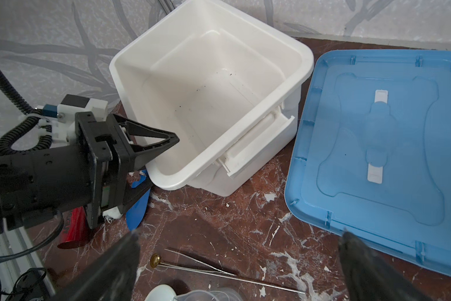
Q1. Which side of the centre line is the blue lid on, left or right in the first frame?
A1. Right

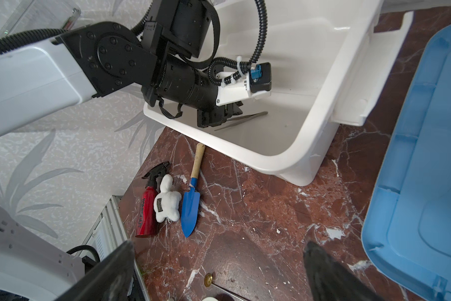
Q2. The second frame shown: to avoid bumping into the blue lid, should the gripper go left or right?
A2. Left

